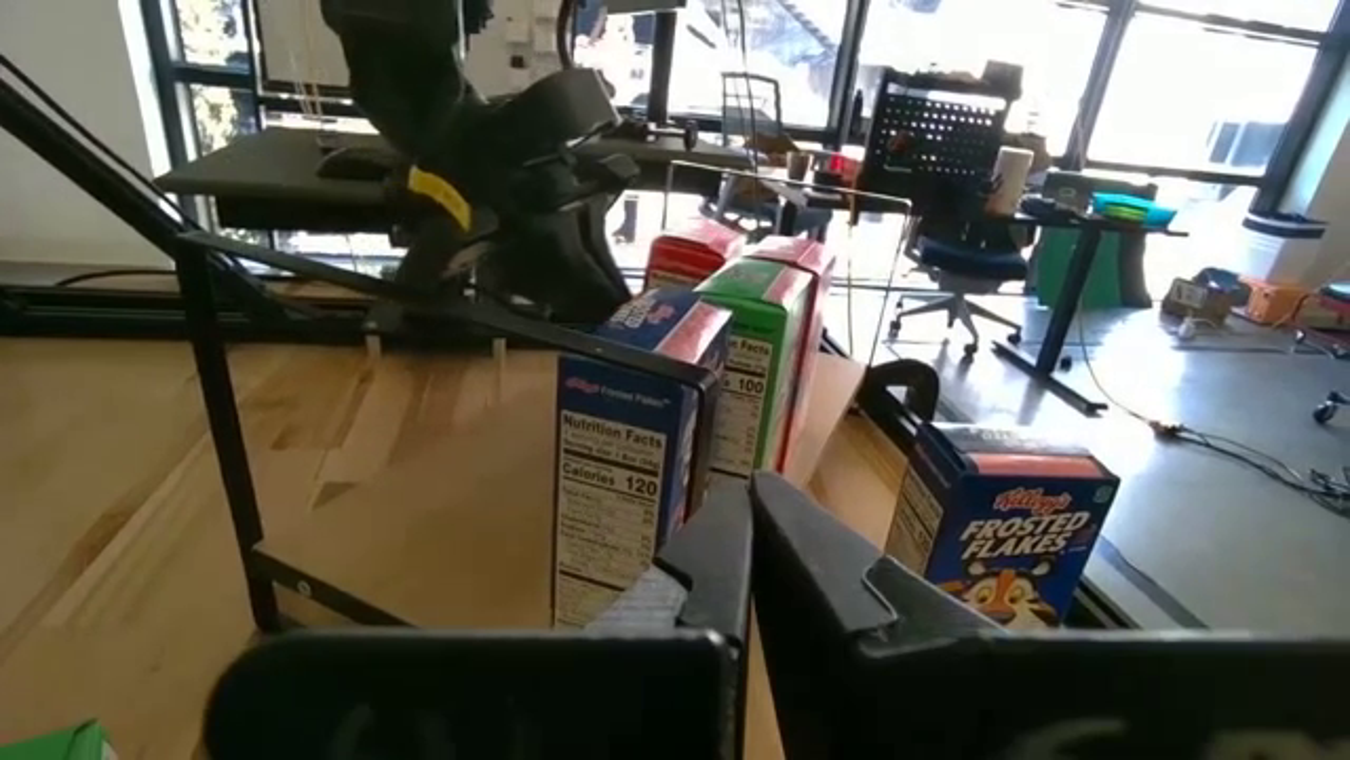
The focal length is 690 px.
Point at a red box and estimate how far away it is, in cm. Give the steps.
Position in the image: (690, 252)
Opposite edges: (651, 256), (739, 252)
Apparent size = sqrt((739 - 651)^2 + (256 - 252)^2) = 88 px
Actual size: about 4.7 cm
Depth = focal length * actual size / apparent size = 690 * 4.7 / 88 = 36.9 cm
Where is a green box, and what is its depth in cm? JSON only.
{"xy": [762, 288], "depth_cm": 30.0}
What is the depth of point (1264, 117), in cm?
405.7
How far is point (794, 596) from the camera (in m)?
0.08
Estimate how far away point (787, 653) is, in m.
0.08
